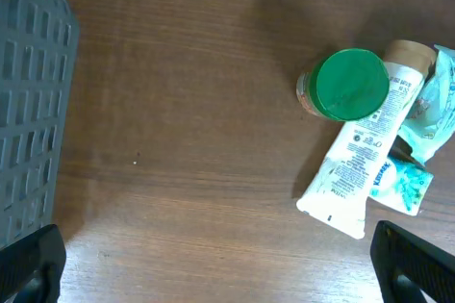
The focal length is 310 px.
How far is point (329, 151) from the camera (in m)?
0.35
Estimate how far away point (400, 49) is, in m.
0.32
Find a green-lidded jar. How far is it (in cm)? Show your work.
Pixel: (341, 89)
Endpoints: (329, 58), (359, 118)
Size in pixels = √((359 − 329)² + (118 − 58)²) = 67 px
Real size ≈ 6.0 cm
Distance from the camera = focal length × real size / size in pixels = 310 × 6.0 / 67 = 27.8 cm
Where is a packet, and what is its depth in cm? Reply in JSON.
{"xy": [444, 99], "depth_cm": 31.2}
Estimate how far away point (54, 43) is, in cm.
29.6
